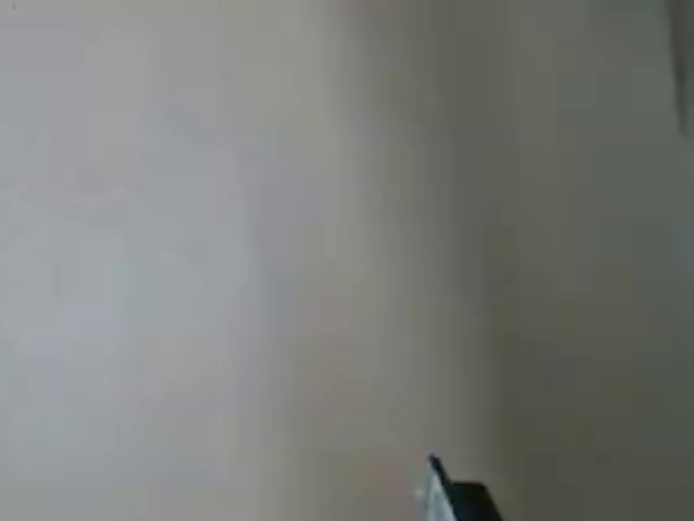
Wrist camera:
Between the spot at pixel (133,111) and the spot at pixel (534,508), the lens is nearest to the spot at pixel (133,111).
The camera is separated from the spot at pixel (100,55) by 52.5 centimeters.
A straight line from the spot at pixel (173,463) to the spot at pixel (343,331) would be 14.4 centimeters long.
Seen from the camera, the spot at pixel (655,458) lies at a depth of 64.1 centimeters.
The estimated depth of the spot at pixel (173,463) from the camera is 60.7 centimeters.
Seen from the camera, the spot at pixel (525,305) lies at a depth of 60.0 centimeters.
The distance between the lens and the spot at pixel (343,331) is 59.3 centimeters.
